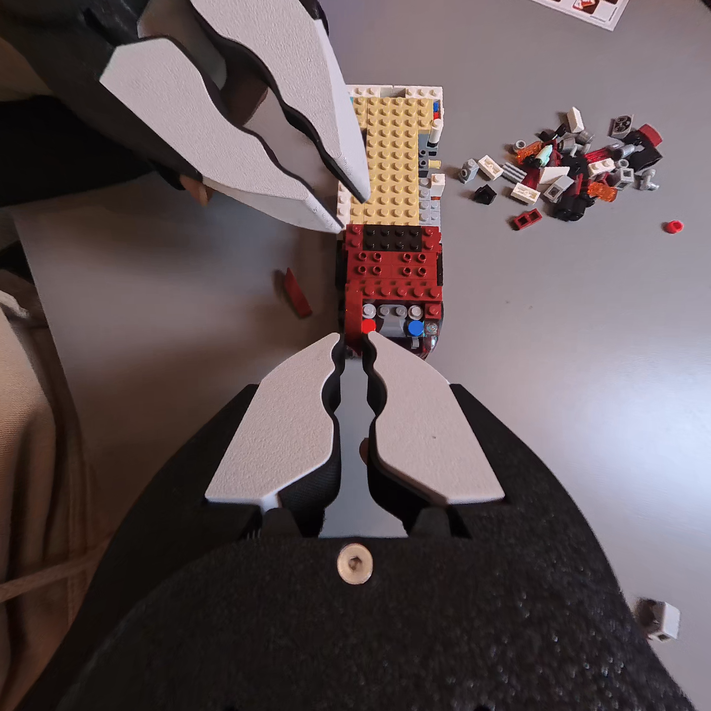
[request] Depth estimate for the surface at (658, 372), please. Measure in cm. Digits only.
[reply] 17.4
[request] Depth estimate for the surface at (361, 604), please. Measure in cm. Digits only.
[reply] 4.5
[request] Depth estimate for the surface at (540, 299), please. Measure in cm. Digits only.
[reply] 18.4
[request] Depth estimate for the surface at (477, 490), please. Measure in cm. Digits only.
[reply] 6.5
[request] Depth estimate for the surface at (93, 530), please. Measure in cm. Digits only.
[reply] 16.3
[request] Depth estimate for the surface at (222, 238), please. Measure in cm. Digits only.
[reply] 19.4
